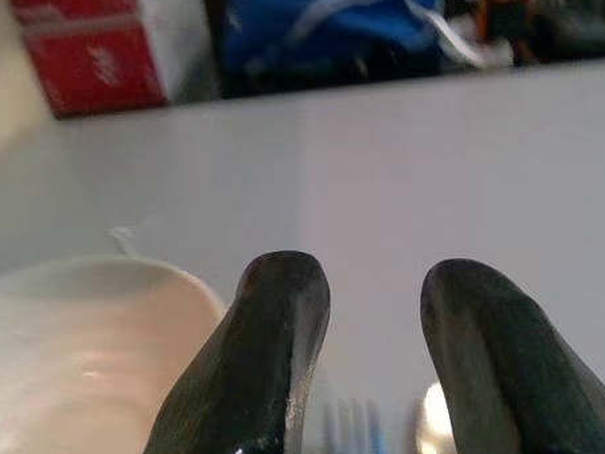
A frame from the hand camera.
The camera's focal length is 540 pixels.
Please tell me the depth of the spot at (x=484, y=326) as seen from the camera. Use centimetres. 7.3 cm.
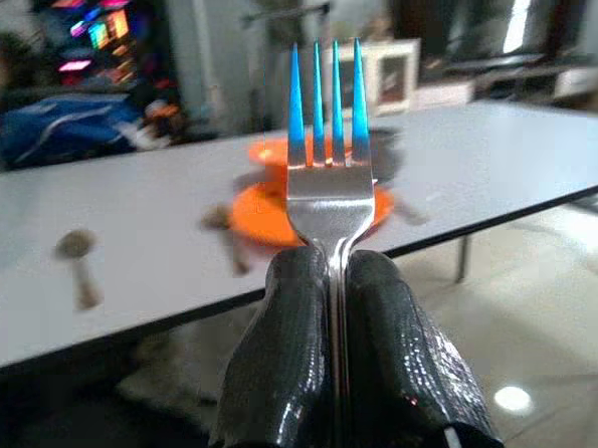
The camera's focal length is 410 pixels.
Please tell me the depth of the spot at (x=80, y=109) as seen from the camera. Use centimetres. 95.0 cm.
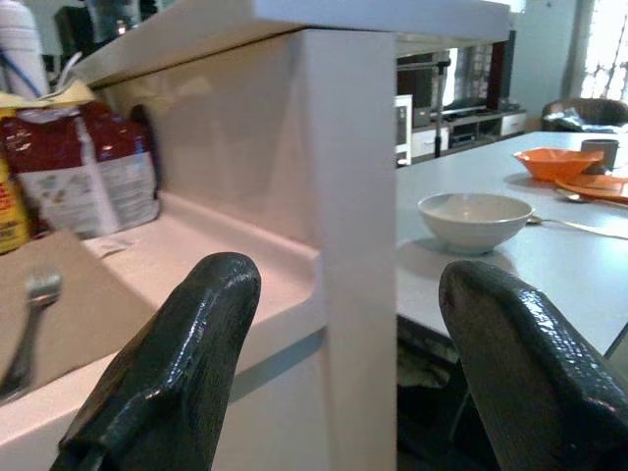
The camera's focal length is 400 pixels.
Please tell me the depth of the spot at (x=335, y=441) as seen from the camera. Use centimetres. 42.2 cm.
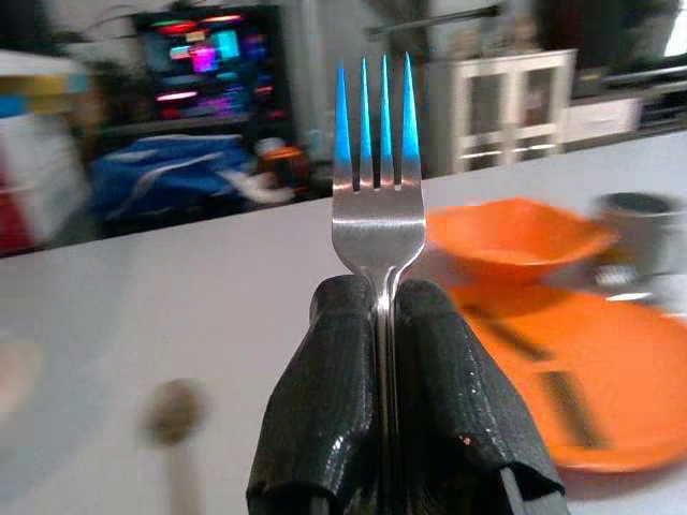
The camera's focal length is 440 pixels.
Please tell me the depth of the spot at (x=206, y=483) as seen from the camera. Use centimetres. 29.1 cm.
